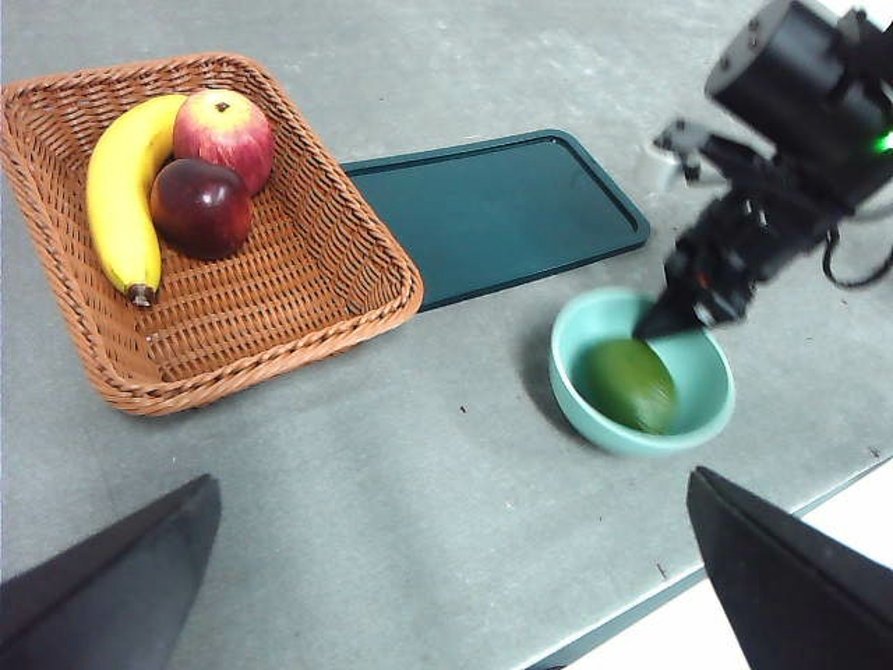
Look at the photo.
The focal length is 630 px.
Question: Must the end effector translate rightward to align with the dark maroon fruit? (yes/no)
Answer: No

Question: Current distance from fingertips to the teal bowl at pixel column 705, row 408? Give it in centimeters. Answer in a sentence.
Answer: The gap from the gripper tips to the teal bowl is around 35.4 cm.

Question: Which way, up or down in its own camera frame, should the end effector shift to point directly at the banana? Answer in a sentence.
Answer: In the gripper's camera frame, the direction toward the banana is up.

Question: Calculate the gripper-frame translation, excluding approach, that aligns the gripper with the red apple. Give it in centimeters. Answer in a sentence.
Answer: For the TCP to aim directly at the red apple, the required in-plane correction is 15.8 cm to the left and 5.1 cm up.

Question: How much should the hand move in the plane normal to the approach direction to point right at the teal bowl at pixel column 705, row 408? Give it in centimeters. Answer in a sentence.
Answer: The alignment correction needed for the teal bowl at pixel column 705, row 408 in the tool frame is 16.8 cm to the right and 12.7 cm down.

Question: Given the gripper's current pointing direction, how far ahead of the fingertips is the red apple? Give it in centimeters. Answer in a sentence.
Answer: Only counting the approach direction, the red apple is forward of the fingertip plane by 34.8 cm.

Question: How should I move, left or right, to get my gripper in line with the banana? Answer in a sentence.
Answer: Relative to my fingers, the banana is on my left.

